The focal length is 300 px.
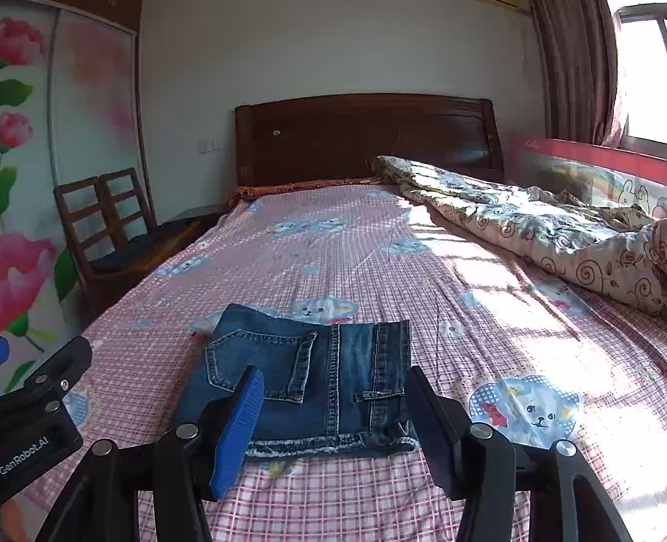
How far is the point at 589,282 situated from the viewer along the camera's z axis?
466mm

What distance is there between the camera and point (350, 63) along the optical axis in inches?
66.51

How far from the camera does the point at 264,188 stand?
5.059 ft

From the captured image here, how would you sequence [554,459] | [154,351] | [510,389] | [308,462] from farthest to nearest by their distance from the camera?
[154,351], [510,389], [308,462], [554,459]

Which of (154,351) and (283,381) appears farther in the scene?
(154,351)

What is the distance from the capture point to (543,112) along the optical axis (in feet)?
5.816

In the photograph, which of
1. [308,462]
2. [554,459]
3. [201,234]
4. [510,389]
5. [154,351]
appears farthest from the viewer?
[201,234]

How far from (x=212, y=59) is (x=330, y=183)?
1333 mm

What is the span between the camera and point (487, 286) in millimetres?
557

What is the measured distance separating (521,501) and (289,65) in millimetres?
2224

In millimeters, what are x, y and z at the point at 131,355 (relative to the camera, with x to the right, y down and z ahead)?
(-345, 135, 421)

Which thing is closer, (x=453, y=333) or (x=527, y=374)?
(x=527, y=374)

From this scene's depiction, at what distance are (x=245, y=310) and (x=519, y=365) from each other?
0.395 m

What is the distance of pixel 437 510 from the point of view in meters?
0.188

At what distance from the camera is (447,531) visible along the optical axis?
16.6 centimetres

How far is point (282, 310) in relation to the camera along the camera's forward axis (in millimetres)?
535

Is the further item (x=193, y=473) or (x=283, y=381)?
(x=283, y=381)

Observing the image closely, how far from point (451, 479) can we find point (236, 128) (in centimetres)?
207.2

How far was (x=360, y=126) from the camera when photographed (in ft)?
5.891

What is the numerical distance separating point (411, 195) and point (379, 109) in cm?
87.2

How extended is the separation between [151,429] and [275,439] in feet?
0.557

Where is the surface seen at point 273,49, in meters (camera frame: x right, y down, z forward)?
(-0.397, -1.504, 1.630)

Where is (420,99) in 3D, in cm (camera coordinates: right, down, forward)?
(57.2, -115.7, 174.7)
